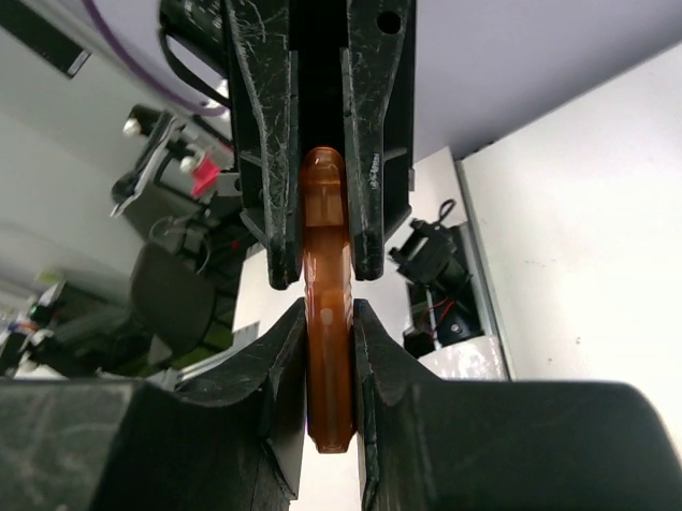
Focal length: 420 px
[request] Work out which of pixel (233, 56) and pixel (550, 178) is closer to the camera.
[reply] Pixel (233, 56).
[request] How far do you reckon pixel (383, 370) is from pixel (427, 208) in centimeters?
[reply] Approx. 70.5 cm.
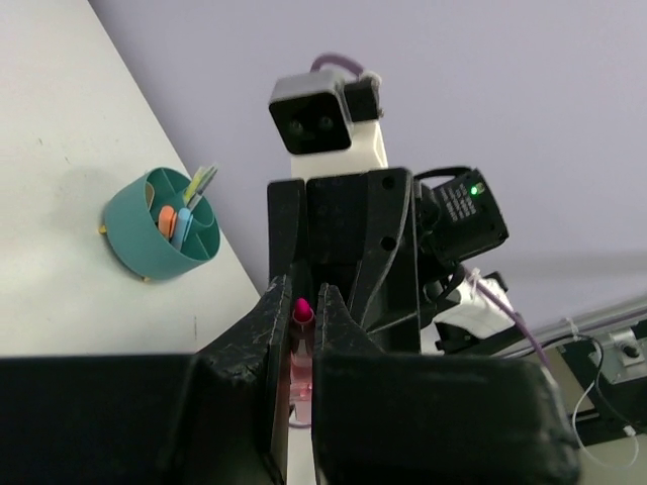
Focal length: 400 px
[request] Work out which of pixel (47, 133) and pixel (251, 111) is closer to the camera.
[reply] Pixel (47, 133).
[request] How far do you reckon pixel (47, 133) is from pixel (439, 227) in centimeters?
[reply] Approx. 52.9 cm.
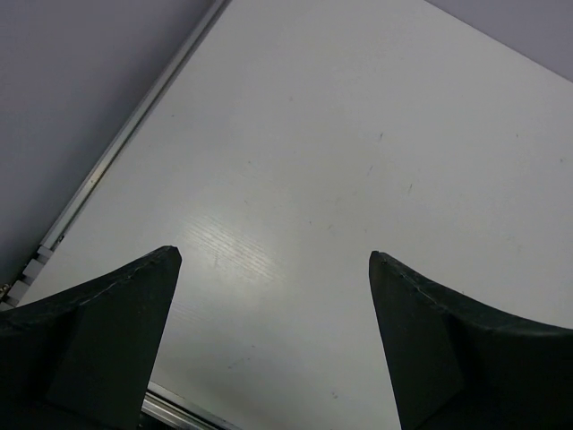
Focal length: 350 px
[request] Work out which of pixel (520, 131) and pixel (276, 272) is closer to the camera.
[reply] Pixel (276, 272).
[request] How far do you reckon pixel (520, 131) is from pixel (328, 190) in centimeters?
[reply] Approx. 33.6 cm.
